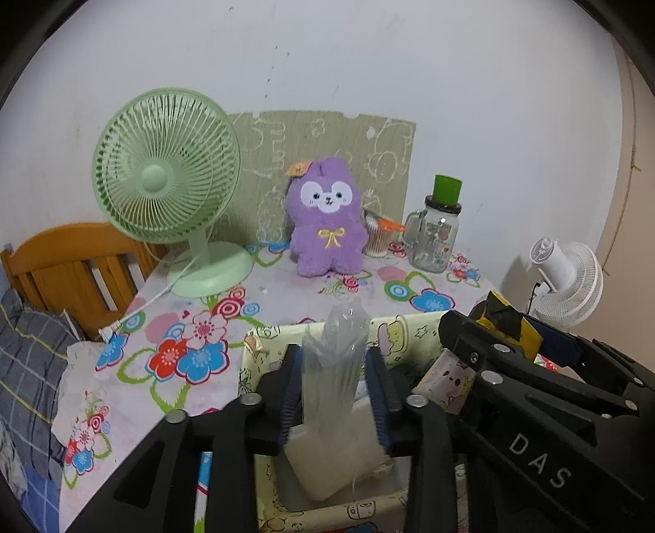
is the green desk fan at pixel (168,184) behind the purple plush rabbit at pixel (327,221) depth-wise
no

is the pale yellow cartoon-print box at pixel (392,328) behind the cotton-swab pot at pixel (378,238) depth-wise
no

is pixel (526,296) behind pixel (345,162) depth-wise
yes

